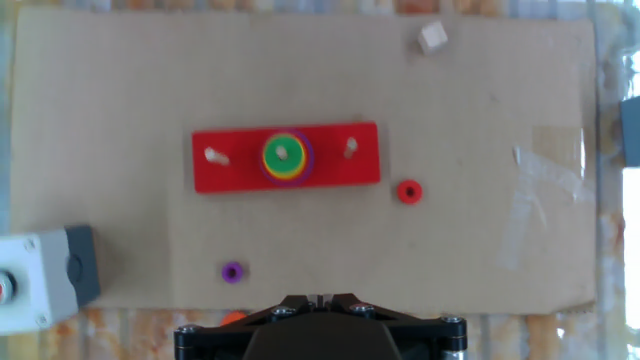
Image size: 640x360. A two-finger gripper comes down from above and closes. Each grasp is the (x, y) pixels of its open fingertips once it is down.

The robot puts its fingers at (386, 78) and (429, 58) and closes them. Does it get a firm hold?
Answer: No

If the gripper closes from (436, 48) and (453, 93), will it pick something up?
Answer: No

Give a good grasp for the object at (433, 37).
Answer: [[410, 52], [449, 31]]

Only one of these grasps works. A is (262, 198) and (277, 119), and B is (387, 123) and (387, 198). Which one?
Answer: A

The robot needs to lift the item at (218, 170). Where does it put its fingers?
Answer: [[283, 121], [288, 194]]

